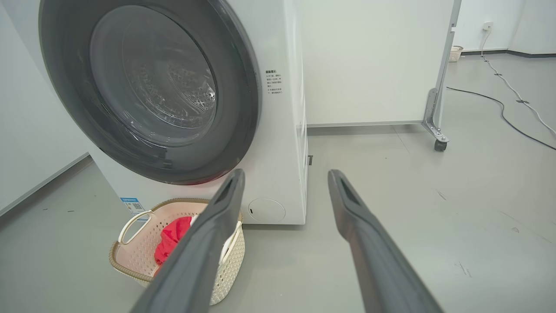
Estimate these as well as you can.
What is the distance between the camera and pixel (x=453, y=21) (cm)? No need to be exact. 76 centimetres
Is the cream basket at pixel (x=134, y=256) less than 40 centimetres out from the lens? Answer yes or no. no
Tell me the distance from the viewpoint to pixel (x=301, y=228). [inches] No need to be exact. 26 inches
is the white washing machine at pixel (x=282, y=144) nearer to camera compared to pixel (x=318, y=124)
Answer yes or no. yes
